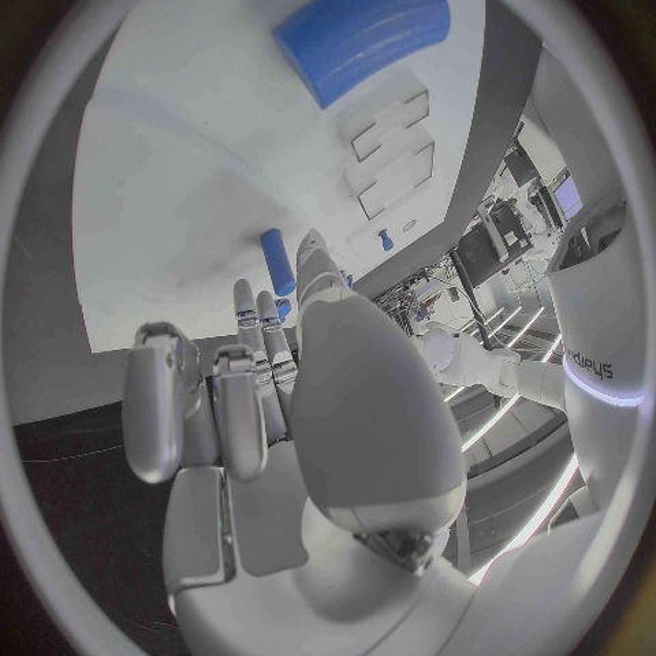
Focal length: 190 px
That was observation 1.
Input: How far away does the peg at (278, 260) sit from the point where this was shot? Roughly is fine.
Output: About 13cm from the camera.
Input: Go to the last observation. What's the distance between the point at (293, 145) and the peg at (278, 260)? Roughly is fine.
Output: 6cm or so.
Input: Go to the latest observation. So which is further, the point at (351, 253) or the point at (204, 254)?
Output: The more distant is the point at (351, 253).
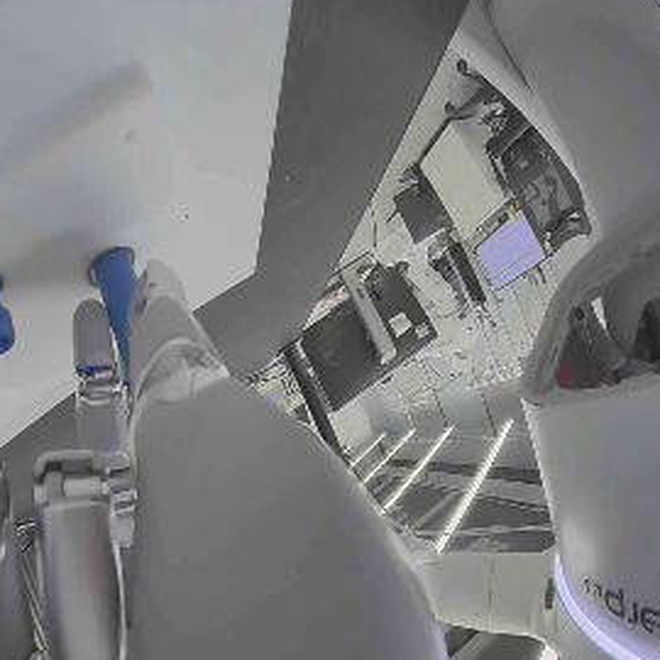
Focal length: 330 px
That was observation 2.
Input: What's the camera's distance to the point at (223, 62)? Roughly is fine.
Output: I'd estimate 9cm.
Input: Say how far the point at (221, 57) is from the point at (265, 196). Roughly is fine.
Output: Roughly 8cm in a straight line.
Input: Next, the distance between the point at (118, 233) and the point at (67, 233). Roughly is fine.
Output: Best guess: 2cm.
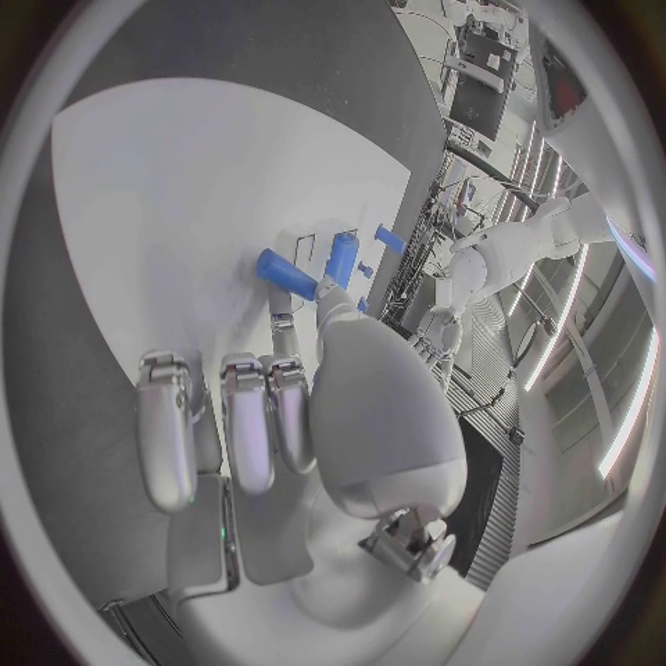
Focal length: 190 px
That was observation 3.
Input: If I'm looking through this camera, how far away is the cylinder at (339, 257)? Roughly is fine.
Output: Depth: 16cm.
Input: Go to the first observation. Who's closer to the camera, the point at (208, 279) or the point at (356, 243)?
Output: the point at (208, 279)
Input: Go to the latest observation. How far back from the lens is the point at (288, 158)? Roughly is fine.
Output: I'd say 9cm.
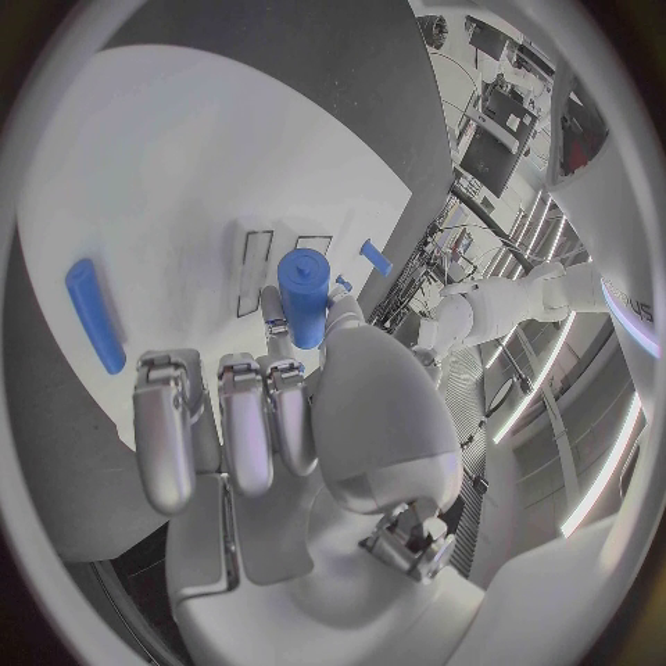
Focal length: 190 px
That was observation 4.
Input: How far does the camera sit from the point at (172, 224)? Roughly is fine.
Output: About 7cm from the camera.
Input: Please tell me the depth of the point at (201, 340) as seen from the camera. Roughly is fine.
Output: It's 13cm away.
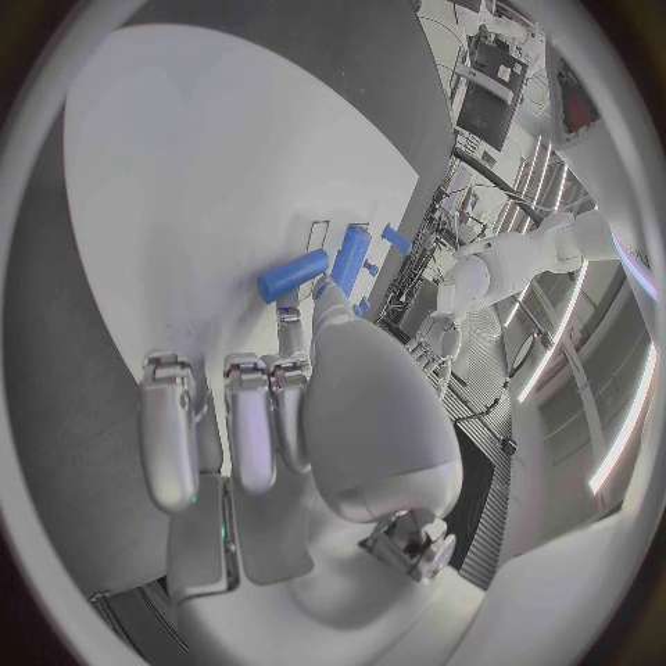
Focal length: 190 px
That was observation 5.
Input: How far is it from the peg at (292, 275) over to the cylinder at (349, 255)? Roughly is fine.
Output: Roughly 7cm in a straight line.
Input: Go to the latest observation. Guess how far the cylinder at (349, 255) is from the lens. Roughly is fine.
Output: The cylinder at (349, 255) sits about 16cm away.
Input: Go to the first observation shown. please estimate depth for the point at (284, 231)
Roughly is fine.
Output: It's about 15cm away.
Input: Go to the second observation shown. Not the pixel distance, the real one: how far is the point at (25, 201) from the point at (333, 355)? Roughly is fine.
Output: It comes to 129cm.
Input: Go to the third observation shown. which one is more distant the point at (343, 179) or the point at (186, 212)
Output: The point at (343, 179), it's more distant.
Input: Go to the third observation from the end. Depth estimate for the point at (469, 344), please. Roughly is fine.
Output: Its depth is about 74cm.
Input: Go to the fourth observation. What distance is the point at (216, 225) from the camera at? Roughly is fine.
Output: It's 9cm away.
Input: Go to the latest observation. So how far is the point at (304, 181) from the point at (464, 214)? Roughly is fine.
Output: roughly 107cm
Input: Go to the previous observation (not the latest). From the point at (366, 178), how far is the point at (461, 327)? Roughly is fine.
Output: Roughly 29cm.
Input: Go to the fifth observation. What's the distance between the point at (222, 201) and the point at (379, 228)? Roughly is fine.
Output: Looks like 21cm.
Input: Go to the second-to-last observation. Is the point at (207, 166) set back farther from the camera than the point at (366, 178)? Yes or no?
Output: no
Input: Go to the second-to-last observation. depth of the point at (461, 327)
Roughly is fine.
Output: That's 31cm.
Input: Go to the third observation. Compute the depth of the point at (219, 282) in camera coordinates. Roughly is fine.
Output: The point at (219, 282) sits about 10cm away.
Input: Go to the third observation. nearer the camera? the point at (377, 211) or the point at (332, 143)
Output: The point at (332, 143).
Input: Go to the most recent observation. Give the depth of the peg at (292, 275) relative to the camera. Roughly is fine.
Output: It's 12cm away.
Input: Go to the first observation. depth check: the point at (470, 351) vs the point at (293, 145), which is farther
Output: The more distant is the point at (470, 351).
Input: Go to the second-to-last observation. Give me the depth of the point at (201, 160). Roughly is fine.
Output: The depth is 6cm.
